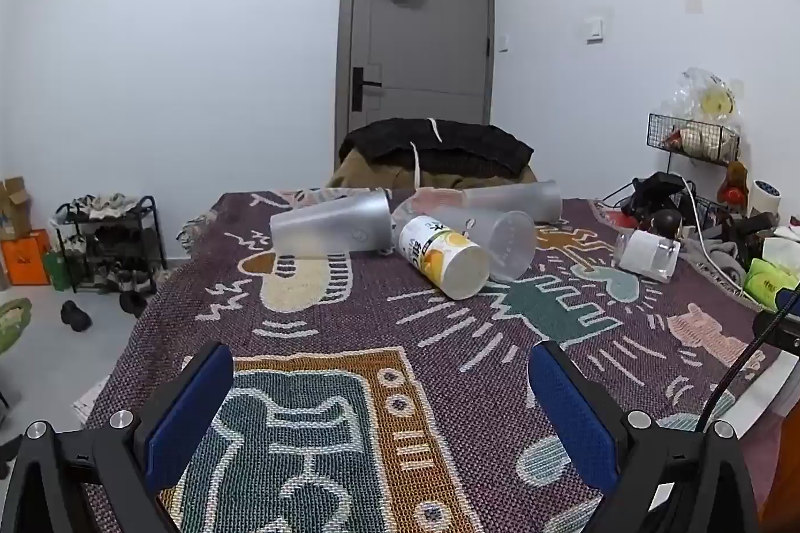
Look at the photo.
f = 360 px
To get to the patterned purple cloth at (476, 482), what vertical direction in the photo does the frosted cup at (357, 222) need to move in? down
Would the frosted cup turn out too wide for fingers spreading to 40 mm? Return a boolean. True
Quick one: is the patterned purple cloth at (476, 482) closer to the lens than the frosted cup, or farther? closer
